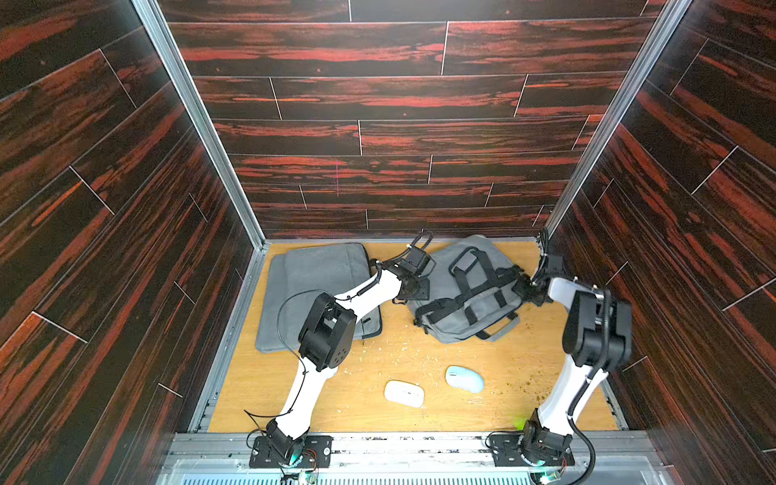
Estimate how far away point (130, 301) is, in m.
0.648
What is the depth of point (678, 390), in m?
0.680
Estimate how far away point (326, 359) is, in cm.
56.8
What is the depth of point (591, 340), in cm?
53.5
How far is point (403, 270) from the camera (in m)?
0.733
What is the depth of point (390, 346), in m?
0.934
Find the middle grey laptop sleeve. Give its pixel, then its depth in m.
(324, 267), 1.043 m
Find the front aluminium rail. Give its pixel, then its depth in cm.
(361, 459), 74.5 cm
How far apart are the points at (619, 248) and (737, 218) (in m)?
0.291
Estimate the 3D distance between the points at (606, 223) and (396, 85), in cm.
73.7
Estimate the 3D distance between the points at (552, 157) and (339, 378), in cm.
97.9
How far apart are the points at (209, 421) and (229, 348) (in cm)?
22.2
